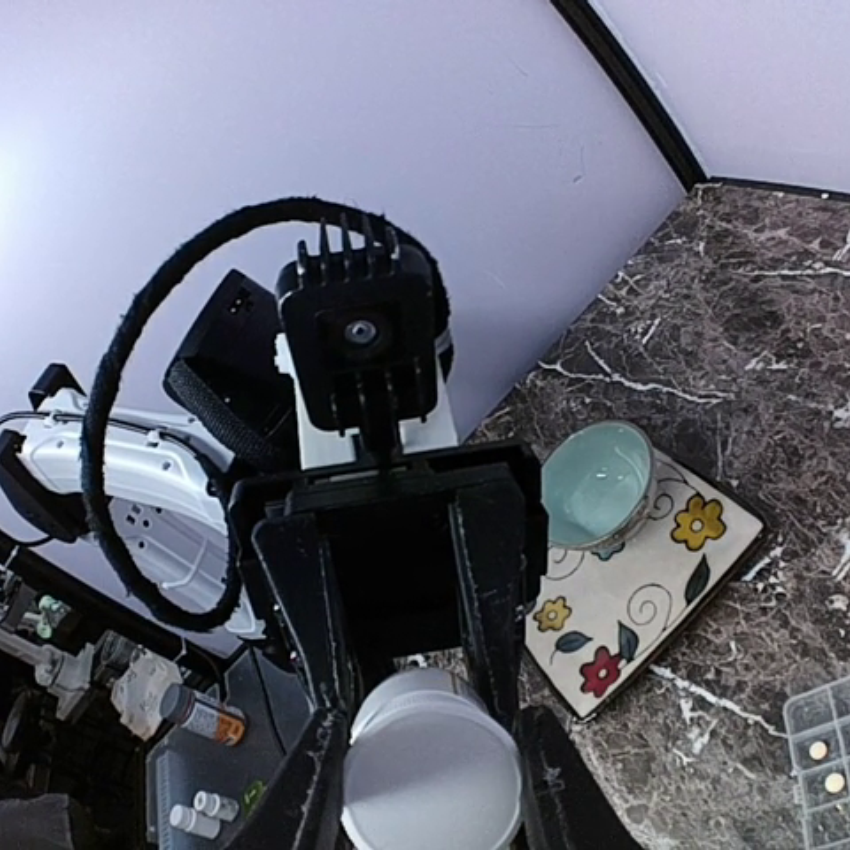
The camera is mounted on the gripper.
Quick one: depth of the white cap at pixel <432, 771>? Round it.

3 in or so.

